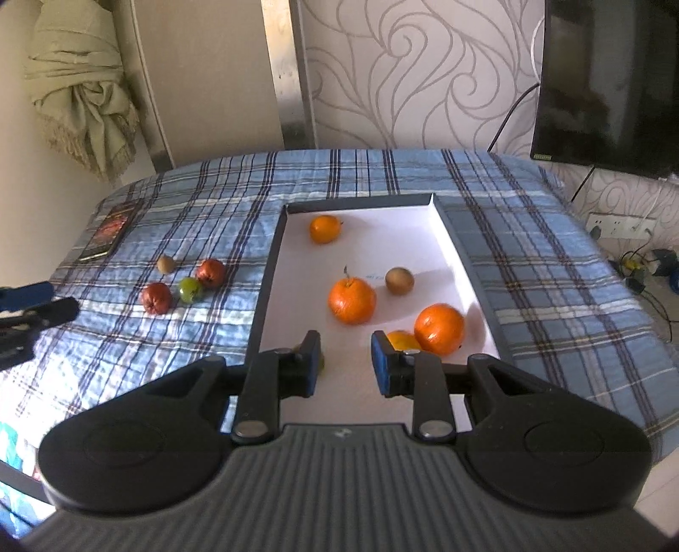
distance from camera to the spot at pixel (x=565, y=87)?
I'd say 0.430 meters.
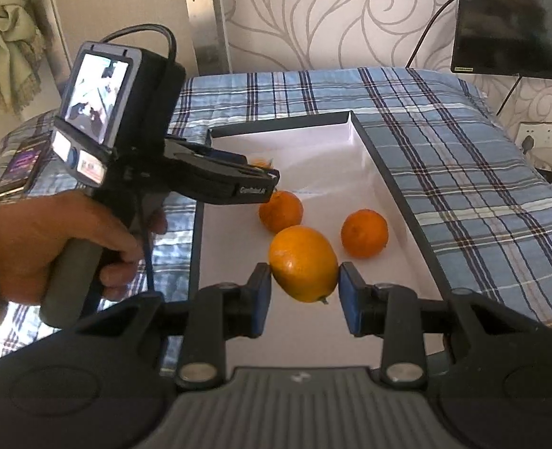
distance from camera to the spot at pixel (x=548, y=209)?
I'd say 0.306 meters.
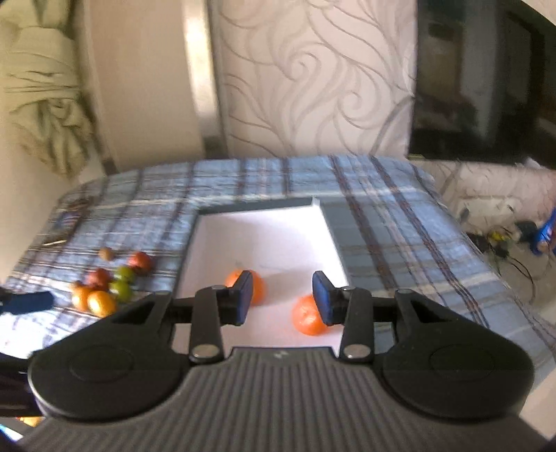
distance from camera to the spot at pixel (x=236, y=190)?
I'd say 0.479 meters.
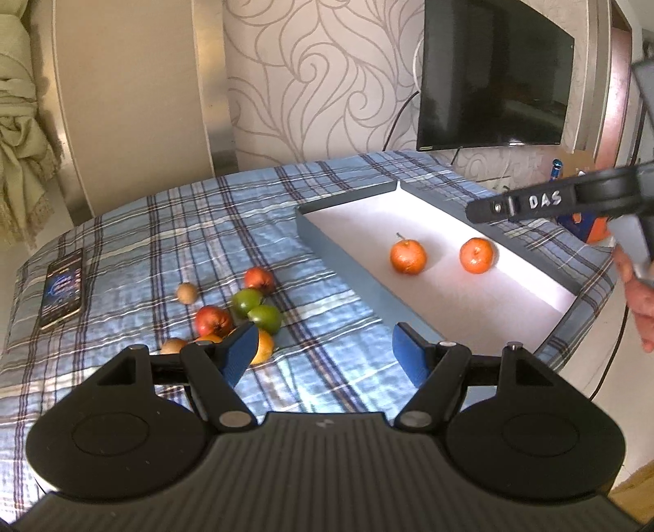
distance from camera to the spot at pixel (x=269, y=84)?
I'd say 0.590 meters.
